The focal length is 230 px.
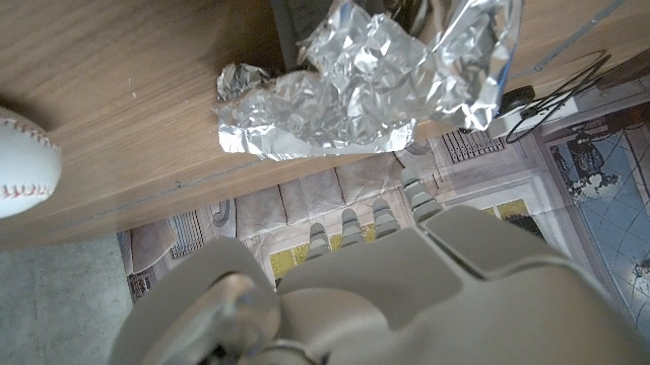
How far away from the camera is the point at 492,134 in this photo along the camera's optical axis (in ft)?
1.89

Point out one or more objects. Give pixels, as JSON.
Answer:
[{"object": "foil", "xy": [354, 86]}, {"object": "ball", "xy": [20, 161]}]

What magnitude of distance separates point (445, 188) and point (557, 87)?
0.28 meters

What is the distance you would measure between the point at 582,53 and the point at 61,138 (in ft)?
2.12

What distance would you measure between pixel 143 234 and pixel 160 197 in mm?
428

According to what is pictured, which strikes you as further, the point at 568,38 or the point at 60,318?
the point at 60,318

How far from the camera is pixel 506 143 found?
0.59 m

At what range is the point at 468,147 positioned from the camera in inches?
23.60

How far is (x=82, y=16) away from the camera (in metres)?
0.12

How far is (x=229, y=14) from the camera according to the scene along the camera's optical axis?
0.13m

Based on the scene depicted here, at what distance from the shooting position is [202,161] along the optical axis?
13.96 inches

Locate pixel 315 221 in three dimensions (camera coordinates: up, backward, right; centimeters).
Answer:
(-9.0, -66.4, -1.4)

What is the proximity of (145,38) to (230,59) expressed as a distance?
5.0 cm

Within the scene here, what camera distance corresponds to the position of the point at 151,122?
21.8 cm

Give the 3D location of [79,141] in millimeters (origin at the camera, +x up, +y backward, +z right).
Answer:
(42, -220, -234)

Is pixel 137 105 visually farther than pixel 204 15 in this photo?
Yes

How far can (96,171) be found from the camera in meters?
0.29

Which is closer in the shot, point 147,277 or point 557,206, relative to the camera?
point 557,206
